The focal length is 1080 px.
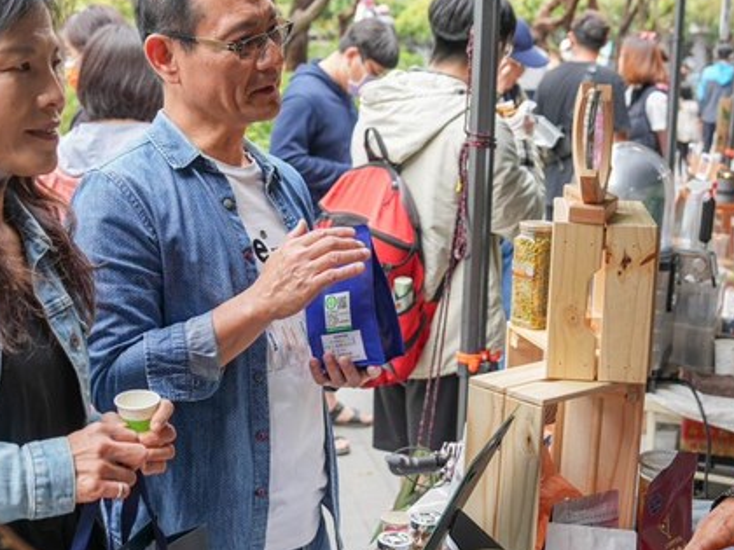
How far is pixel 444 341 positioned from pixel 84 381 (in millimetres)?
2184

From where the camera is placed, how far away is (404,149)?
3724mm

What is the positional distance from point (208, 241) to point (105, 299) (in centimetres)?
23

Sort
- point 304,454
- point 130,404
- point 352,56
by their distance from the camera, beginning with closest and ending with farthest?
point 130,404 → point 304,454 → point 352,56

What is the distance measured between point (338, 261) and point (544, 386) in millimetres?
685

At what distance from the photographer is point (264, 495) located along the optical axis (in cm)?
205

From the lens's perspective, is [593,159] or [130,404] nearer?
[130,404]

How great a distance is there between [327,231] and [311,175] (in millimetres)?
2965

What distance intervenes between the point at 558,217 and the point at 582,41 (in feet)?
15.2

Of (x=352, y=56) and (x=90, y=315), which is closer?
(x=90, y=315)

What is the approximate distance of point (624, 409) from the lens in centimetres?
243

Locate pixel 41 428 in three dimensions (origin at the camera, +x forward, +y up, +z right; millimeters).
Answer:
(1609, -230, -487)

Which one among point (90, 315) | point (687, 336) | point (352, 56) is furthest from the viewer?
point (352, 56)

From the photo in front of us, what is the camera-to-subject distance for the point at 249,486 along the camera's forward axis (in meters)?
2.03

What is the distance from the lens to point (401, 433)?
4040mm

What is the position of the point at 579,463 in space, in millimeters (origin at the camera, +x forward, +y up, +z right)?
(2453, -425, 478)

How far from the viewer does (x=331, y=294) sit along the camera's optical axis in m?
2.12

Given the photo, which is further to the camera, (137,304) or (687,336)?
(687,336)

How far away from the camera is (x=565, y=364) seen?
2.41 m

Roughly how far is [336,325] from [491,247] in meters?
1.86

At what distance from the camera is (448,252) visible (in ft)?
12.4

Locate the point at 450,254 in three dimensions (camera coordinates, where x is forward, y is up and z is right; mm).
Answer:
(3761, 73, 287)

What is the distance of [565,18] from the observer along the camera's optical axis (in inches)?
733
